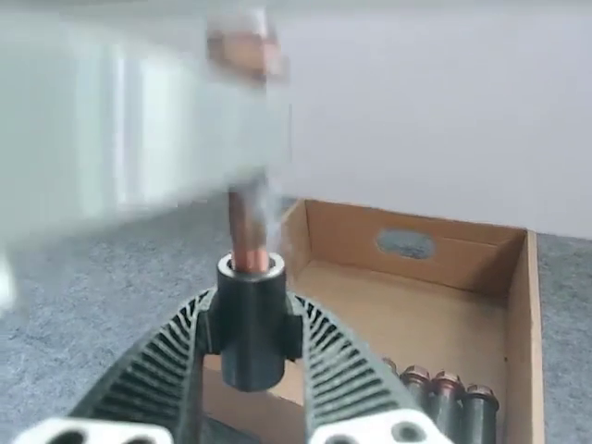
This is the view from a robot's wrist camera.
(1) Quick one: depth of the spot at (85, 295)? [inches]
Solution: 15.8 inches
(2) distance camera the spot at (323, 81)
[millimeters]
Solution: 435 millimeters
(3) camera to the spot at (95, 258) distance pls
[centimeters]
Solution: 45.8 centimeters
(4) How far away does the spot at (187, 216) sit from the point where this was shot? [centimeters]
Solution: 53.3 centimeters
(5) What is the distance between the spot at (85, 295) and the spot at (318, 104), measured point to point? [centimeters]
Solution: 30.3 centimeters
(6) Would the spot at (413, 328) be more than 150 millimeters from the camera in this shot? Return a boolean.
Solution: True
